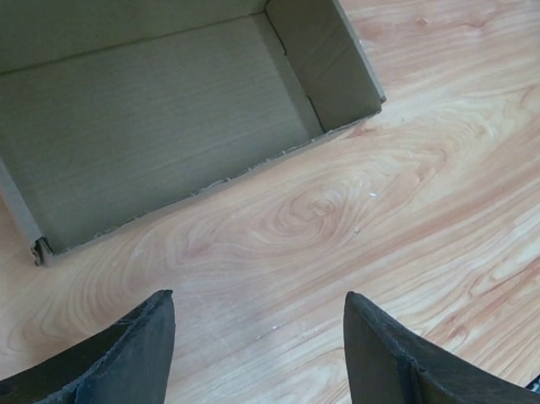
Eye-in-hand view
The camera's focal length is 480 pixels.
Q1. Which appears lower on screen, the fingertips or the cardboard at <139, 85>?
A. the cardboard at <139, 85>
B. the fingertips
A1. B.

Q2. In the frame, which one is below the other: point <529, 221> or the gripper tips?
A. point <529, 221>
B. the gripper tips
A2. B.

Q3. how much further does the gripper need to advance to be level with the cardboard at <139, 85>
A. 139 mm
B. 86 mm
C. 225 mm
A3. A.

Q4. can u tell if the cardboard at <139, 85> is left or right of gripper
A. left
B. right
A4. A.

